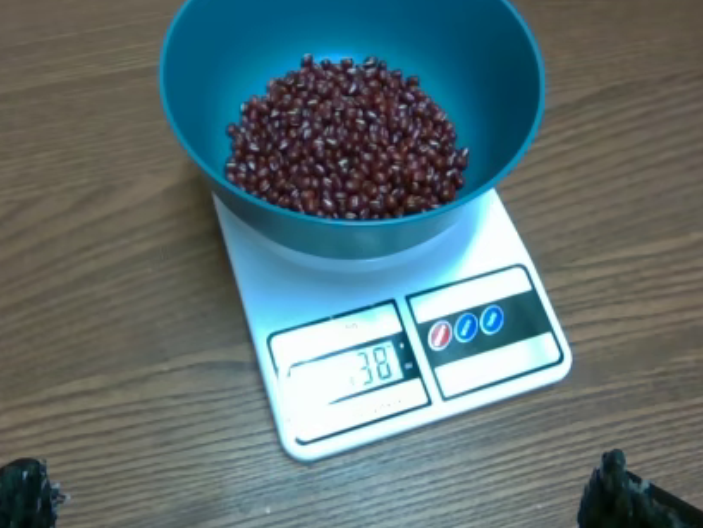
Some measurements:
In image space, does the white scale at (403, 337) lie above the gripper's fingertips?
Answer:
Yep.
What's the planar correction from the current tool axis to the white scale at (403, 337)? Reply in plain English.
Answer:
Move 3.8 cm to the right and 7.0 cm down.
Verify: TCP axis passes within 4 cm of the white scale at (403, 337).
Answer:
nope
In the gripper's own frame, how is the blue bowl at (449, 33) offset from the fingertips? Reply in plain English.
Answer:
The hand-frame displacement from the fingertips to the blue bowl at (449, 33) is 6.5 cm to the right, 6.7 cm up and 25.2 cm forward.
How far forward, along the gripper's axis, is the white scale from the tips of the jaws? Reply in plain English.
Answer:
17.1 cm more.
